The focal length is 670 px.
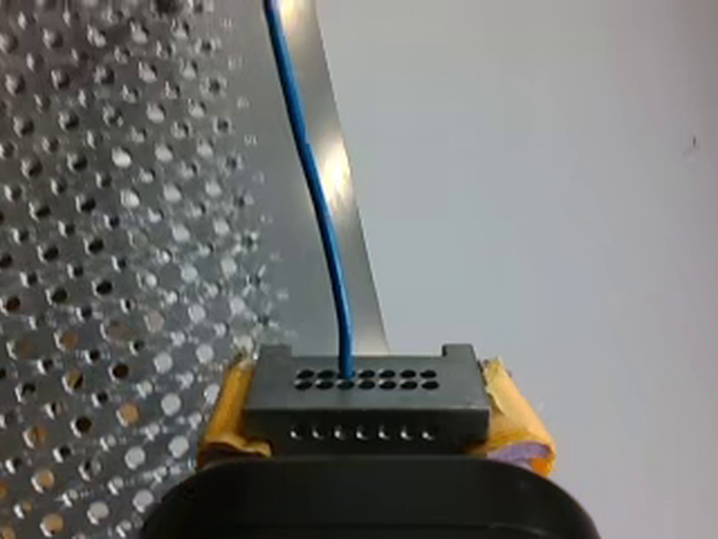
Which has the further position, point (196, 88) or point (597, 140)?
point (597, 140)

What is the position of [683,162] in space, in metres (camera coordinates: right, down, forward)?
(0.571, -0.187, 1.207)

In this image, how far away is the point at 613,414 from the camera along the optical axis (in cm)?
109.5

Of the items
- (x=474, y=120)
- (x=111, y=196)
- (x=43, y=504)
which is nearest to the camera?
(x=43, y=504)

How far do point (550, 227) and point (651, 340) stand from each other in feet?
0.852

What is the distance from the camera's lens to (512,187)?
3.570 ft

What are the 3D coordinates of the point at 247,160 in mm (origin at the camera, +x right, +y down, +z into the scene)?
(-56, -55, 344)

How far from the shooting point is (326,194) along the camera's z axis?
1.162 feet

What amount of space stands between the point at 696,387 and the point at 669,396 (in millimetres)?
58

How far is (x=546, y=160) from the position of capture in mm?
1115

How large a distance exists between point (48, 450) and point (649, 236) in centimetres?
108.1

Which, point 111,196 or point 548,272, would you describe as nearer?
point 111,196

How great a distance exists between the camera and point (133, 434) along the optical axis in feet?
1.019

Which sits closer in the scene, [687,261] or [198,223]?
[198,223]

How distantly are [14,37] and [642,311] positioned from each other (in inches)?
41.49

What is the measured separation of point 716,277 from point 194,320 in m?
1.121

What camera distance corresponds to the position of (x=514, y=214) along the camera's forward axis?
3.559 feet

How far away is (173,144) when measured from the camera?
334mm

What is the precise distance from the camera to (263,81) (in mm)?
352

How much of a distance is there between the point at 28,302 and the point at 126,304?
0.139ft

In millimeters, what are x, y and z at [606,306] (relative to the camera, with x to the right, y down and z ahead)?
(409, 61, 1120)

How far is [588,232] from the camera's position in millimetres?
1129

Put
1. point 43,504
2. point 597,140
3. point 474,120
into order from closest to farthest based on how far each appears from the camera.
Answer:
point 43,504 < point 474,120 < point 597,140
